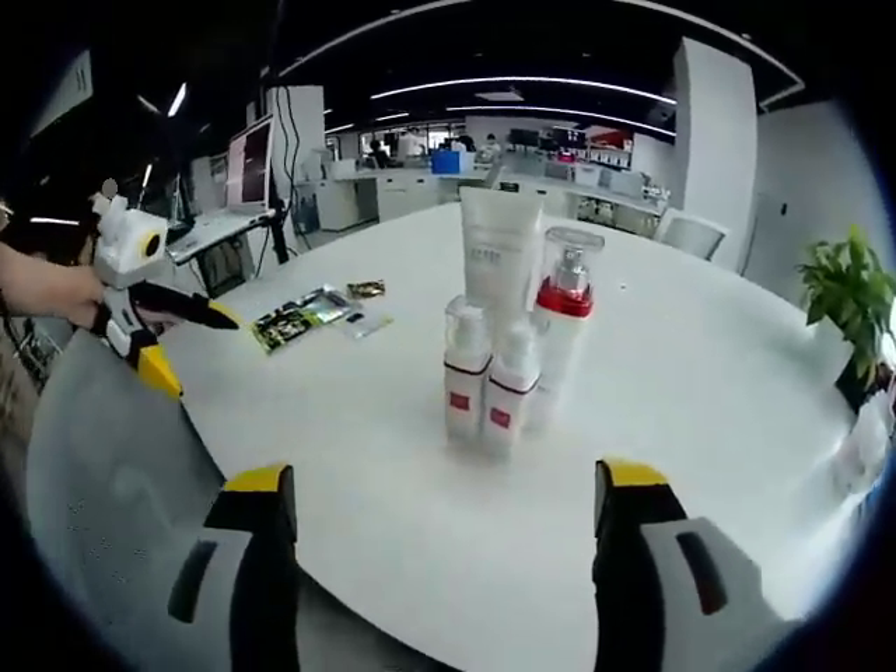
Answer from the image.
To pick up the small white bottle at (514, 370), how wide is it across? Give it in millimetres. approx. 29 millimetres
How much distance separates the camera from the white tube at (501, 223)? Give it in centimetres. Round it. approx. 18 centimetres
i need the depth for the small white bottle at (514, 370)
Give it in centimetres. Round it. approx. 17 centimetres
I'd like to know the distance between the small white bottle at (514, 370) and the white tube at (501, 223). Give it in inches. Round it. approx. 4 inches
